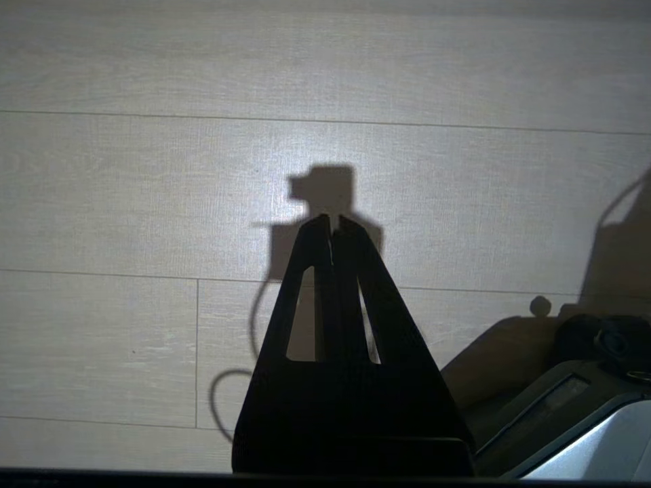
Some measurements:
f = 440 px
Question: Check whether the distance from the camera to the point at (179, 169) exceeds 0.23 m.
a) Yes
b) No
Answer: a

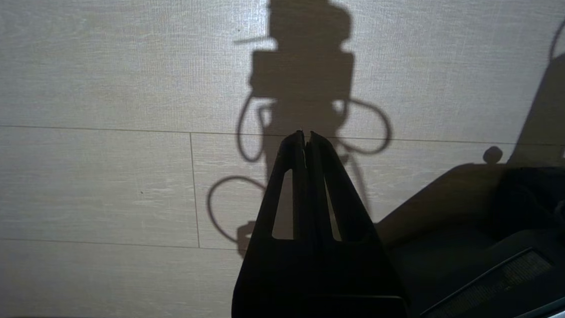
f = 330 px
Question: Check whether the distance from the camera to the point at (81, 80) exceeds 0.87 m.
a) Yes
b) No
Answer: b

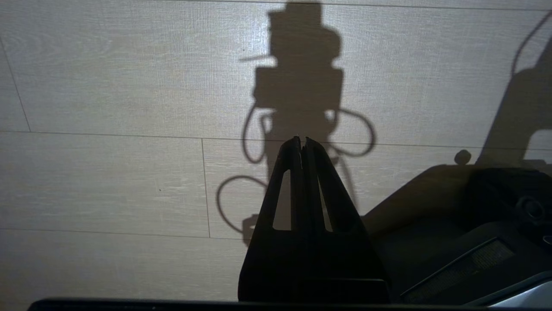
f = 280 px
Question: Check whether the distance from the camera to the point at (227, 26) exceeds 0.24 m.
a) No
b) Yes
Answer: b

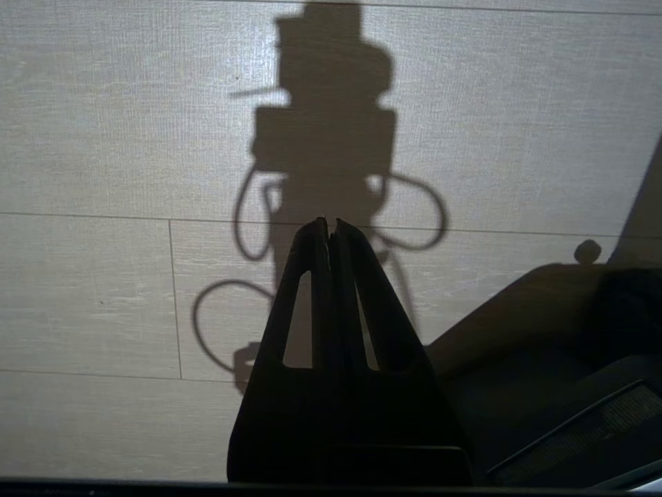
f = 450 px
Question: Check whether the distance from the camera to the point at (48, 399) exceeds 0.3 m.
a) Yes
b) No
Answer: a

